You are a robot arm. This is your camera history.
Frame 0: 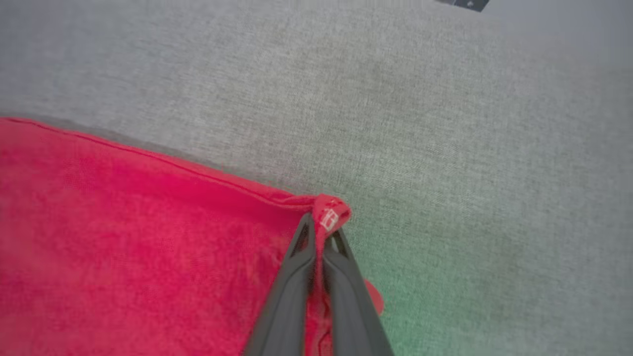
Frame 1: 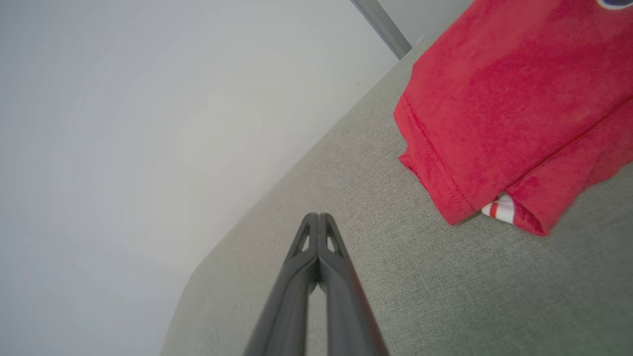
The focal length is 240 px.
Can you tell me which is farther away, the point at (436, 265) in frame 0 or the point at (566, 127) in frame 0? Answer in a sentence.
The point at (566, 127) in frame 0 lies farther out.
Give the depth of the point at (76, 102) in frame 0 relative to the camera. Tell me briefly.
Depth: 13.1 centimeters.
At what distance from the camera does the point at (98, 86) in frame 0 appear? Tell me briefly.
13.4 centimeters or so.
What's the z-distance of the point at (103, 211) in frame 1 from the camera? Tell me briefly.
Roughly 63.8 centimeters.
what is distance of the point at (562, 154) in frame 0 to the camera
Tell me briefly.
About 14.3 centimeters from the camera.
